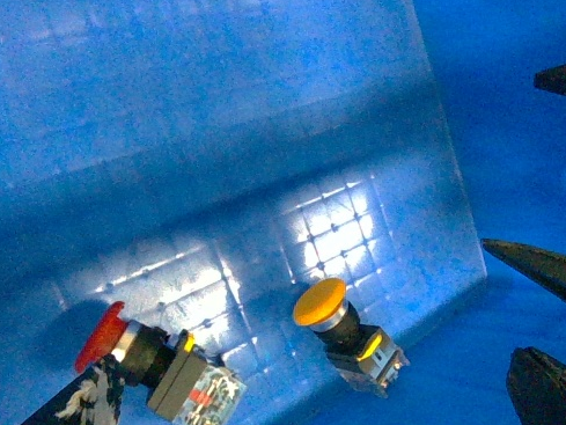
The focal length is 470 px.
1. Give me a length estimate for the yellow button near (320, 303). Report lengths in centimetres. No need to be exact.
About 4 centimetres
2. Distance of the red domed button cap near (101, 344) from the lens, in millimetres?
About 214 millimetres
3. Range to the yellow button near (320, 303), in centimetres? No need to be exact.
About 28 centimetres
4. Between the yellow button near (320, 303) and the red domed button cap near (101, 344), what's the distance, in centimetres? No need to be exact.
About 12 centimetres
